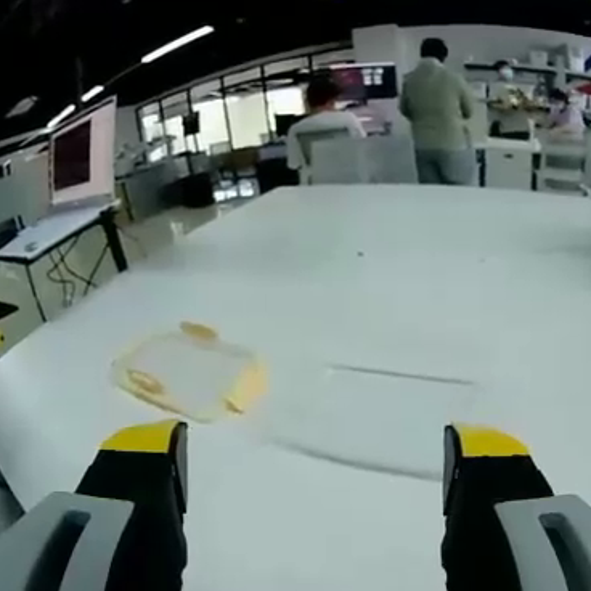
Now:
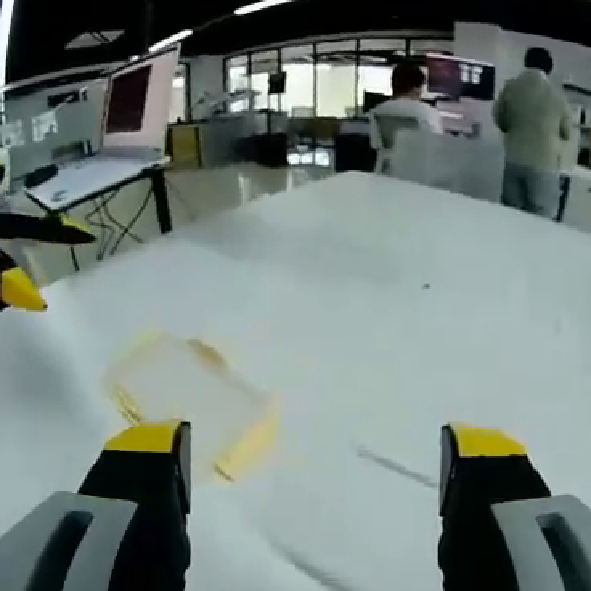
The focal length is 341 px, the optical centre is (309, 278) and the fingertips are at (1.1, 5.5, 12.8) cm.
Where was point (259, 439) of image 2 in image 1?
[254, 379]
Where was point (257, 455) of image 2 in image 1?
[254, 391]
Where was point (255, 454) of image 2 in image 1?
[252, 391]
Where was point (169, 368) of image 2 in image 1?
[167, 353]
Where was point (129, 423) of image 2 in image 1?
[142, 400]
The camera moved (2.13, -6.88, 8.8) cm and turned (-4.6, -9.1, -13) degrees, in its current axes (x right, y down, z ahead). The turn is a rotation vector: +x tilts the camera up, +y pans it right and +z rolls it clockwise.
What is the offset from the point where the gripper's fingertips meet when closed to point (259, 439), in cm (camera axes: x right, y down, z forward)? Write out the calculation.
Match in image 1: (254, 379)
Lens distortion: too large to triangulate
Depth by eye ≈ 26.5 cm
Right of the camera ≈ -4.2 cm
Down from the camera ≈ 13.6 cm
Offset = (right, down, depth) - fingertips = (-4.2, 13.6, 26.5) - (1.1, 5.5, 12.8) = (-5.3, 8.1, 13.7) cm
Would the fingertips close on that exact spot? no
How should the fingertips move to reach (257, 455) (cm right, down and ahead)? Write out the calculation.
Match in image 1: (254, 391)
Lens distortion: too large to triangulate
Depth by eye ≈ 25.1 cm
Right of the camera ≈ -4.2 cm
Down from the camera ≈ 14.5 cm
Offset = (right, down, depth) - fingertips = (-4.2, 14.5, 25.1) - (1.1, 5.5, 12.8) = (-5.3, 9.0, 12.3) cm
Would the fingertips close on that exact spot? no
